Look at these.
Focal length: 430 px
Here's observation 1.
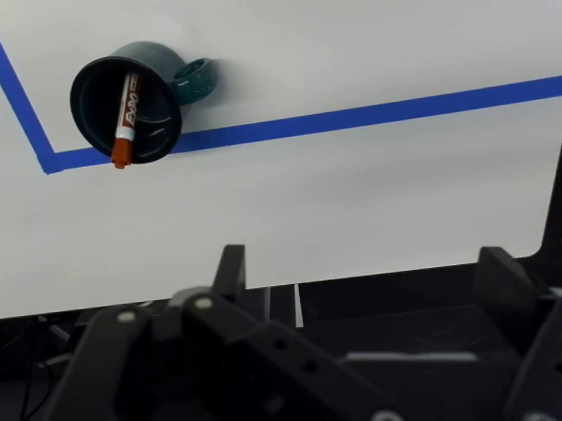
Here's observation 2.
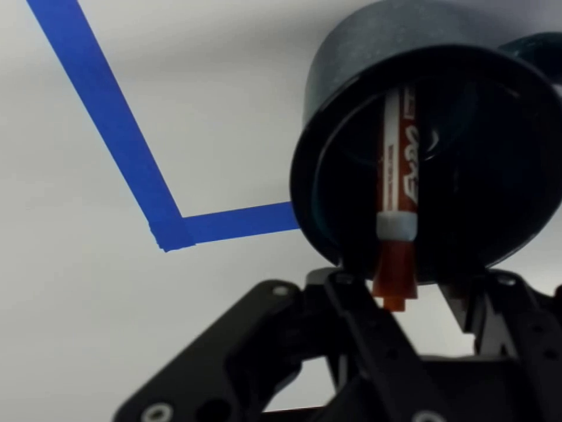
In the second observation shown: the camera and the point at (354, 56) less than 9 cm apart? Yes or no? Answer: No
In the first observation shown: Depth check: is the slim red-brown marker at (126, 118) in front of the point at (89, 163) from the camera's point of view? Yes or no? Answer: Yes
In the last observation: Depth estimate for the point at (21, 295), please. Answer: 35 cm
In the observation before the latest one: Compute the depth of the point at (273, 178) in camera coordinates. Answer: 55 cm
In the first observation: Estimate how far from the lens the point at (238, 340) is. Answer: 9 cm
